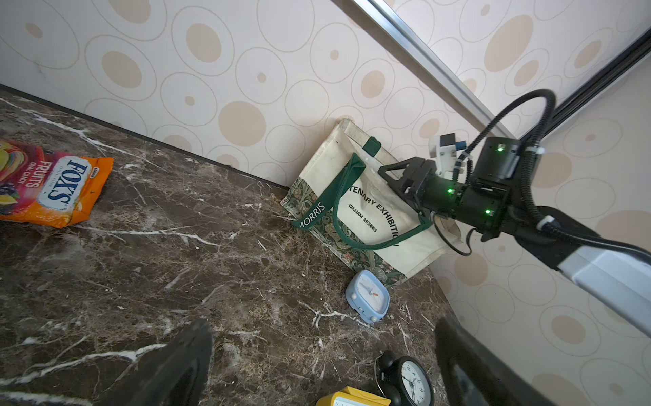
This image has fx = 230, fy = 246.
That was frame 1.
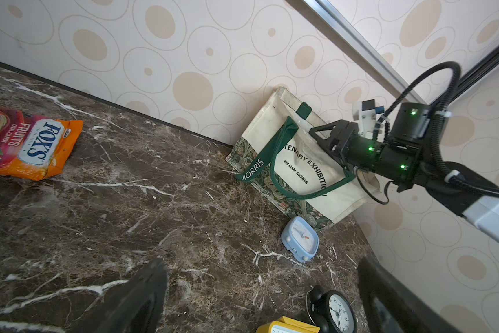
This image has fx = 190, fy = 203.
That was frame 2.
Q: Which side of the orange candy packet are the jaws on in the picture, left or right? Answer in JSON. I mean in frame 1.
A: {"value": "right"}
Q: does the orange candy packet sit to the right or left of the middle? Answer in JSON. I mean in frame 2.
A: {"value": "left"}
